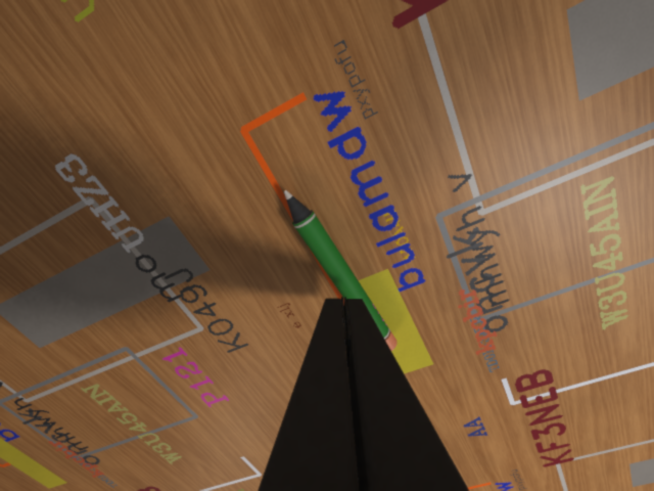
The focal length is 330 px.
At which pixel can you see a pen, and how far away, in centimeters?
(333, 261), 13.7 centimeters

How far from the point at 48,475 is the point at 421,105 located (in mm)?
336

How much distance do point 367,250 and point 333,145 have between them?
0.157 feet

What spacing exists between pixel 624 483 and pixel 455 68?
0.299m

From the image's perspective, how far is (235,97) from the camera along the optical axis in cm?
11.8

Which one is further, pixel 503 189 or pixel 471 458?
pixel 471 458

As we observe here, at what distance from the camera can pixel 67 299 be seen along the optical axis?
161 mm

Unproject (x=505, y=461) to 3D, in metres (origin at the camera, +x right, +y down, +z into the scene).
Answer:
(0.118, 0.143, 0.216)

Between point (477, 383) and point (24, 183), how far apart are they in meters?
0.238

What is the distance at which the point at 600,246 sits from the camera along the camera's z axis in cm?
14.3

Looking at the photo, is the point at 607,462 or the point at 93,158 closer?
the point at 93,158

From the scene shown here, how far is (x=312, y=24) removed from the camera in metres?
0.108

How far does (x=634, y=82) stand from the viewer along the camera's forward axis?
114 mm

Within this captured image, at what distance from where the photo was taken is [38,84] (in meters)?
0.117

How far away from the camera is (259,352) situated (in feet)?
0.574

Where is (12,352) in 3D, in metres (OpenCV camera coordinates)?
(-0.172, 0.058, 0.178)

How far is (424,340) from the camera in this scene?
0.555 feet

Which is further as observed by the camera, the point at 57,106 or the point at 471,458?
the point at 471,458
